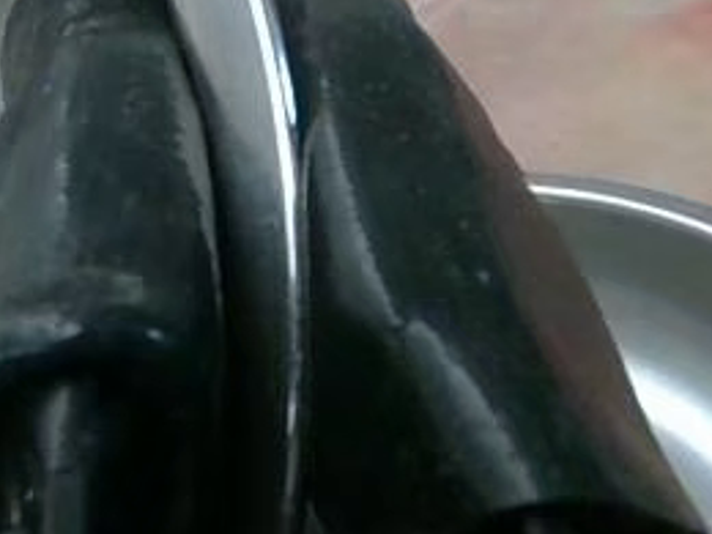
depth of the point at (595, 97)	30.9 cm
closer: the point at (620, 239) or the point at (308, 242)	The point at (308, 242)
viewer distance to the point at (280, 466)	6.5 cm
